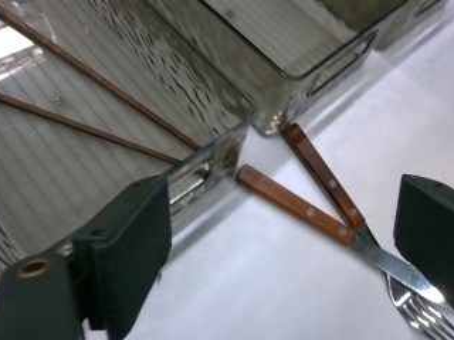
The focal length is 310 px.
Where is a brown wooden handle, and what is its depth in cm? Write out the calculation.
Location: (254, 180)
Opposite edges: (238, 171), (351, 239)
Apparent size = √((351 - 238)² + (239 - 171)²) = 132 px
Real size ≈ 9.7 cm
Depth = focal length × real size / apparent size = 310 × 9.7 / 132 = 22.8 cm
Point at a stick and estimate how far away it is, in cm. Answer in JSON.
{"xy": [156, 118], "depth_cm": 24.3}
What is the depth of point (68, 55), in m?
0.25
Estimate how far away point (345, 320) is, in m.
0.21
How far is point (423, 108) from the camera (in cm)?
30.8
